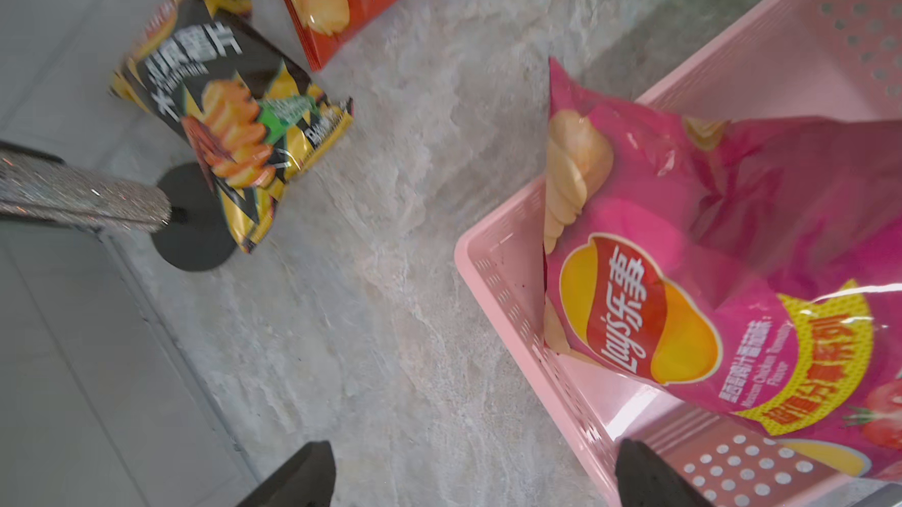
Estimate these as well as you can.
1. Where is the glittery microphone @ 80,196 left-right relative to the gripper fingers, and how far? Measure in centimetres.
28.4 centimetres left.
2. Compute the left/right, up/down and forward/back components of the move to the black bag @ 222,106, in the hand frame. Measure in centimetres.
21.1 centimetres left, then 6.4 centimetres up, then 24.2 centimetres forward.
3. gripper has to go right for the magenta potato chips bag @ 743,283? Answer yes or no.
Yes.
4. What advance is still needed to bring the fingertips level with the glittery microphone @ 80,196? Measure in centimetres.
17.3 centimetres.
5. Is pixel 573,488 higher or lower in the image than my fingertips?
Lower.
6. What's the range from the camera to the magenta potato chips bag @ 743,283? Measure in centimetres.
14.5 centimetres.
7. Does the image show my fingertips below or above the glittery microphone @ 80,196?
Below.
